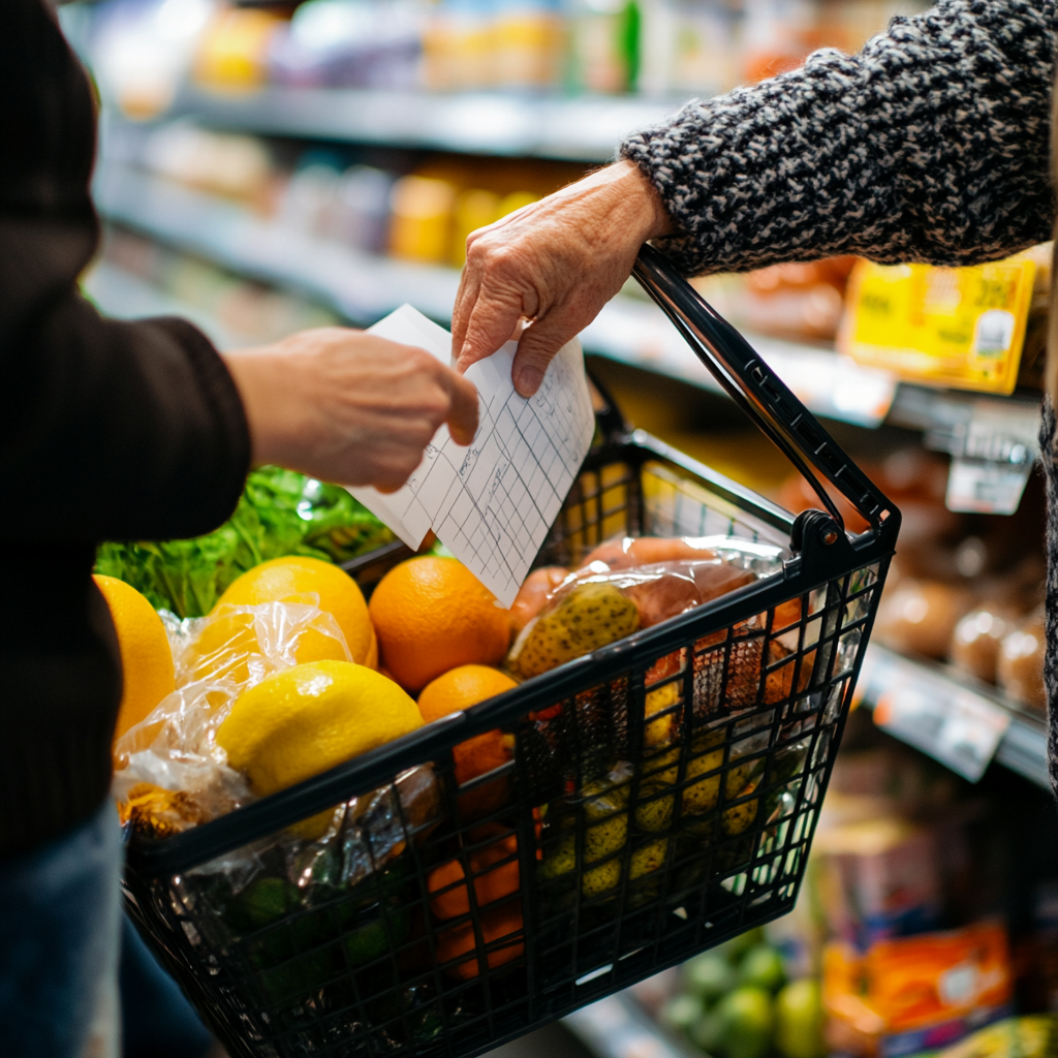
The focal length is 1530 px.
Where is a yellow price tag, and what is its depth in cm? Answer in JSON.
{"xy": [941, 321], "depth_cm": 133.4}
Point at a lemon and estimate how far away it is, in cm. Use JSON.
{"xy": [312, 722], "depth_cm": 76.0}
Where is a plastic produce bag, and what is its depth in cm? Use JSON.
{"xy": [633, 593], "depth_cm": 89.9}
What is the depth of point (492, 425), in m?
0.859
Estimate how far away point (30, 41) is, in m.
0.637
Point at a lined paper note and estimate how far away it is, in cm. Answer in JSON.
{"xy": [495, 464], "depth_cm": 85.9}
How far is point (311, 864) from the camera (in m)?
0.751
